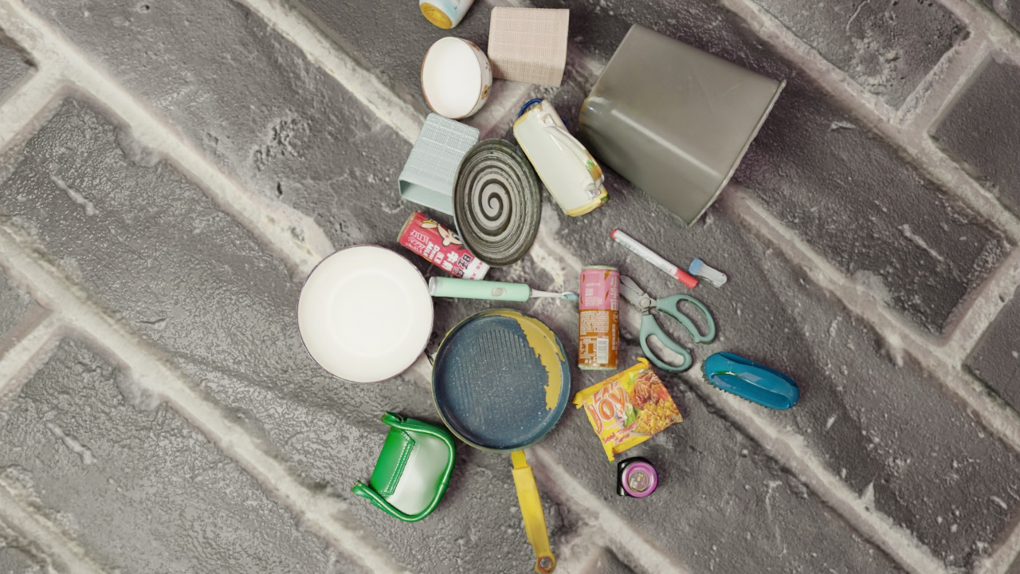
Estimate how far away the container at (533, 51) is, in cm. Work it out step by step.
Edges: (487, 46), (567, 46)
Physical span across the line of sight ≈ 11.7 cm
Span in pixels = 567 − 487 = 80 px
Focal length ≈ 730 px
Distance from the camera = focal length × physical span / span in pixels = 730 × 11.7 / 80 = 106.8 cm
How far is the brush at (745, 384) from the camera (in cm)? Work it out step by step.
Edges: (704, 362), (799, 399)
Physical span across the line of sight ≈ 14.5 cm
Span in pixels = √((799 − 704)² + (399 − 362)²) = 102 px
Distance from the camera = focal length × physical span / span in pixels = 730 × 14.5 / 102 = 103.8 cm
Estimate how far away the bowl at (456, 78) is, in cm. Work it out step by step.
Edges: (456, 37), (456, 119)
Physical span across the line of sight ≈ 12.0 cm
Span in pixels = 119 − 37 = 82 px
Distance from the camera = focal length × physical span / span in pixels = 730 × 12.0 / 82 = 106.8 cm
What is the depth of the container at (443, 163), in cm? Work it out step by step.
Edges: (452, 119), (422, 206)
Physical span across the line of sight ≈ 12.9 cm
Span in pixels = √((452 − 422)² + (206 − 119)²) = 92 px
Distance from the camera = focal length × physical span / span in pixels = 730 × 12.9 / 92 = 102.4 cm
